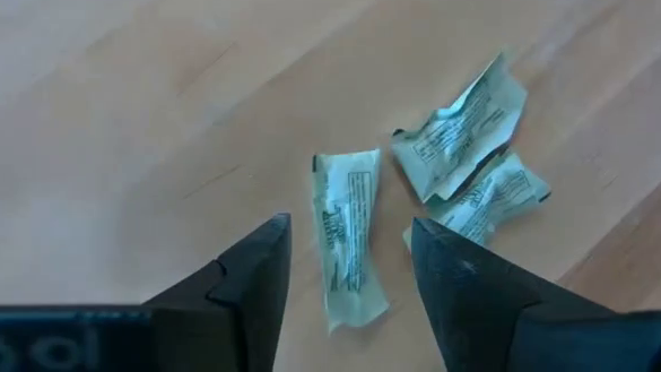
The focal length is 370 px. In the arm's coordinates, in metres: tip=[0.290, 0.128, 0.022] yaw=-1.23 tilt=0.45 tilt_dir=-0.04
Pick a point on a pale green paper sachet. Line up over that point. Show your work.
Pale green paper sachet: at (345, 172)
Spot straight below the gripper: (343, 230)
Error right in the picture ≈ 0.001 m
Error up in the picture ≈ 0.020 m
Picture right, in the arm's axes = (cos(yaw), sin(yaw)) = (cos(-1.23), sin(-1.23)) = (0.334, -0.942)
Picture up, in the arm's axes = (-sin(yaw), cos(yaw)) = (0.942, 0.334)
Move = error right × picture right + error up × picture up = 0.001 × (0.334, -0.942) + 0.020 × (0.942, 0.334) = (0.019, 0.006) m
Goal = tip + move = (0.290, 0.128) + (0.019, 0.006) = (0.309, 0.134) m
Distance to move = √(0.019² + 0.006²) = 0.01992 m
Lined up to begin with (within 0.02 m)? 0.01992 < 0.02, so yes
